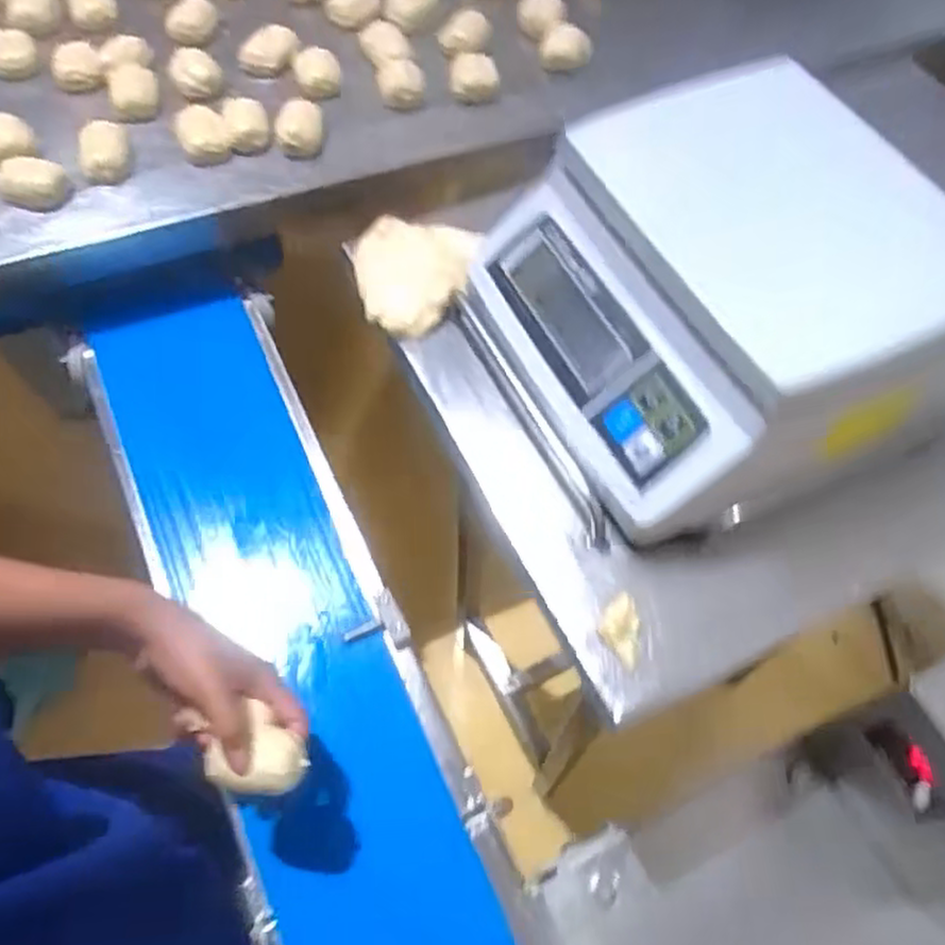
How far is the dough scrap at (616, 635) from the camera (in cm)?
46.3
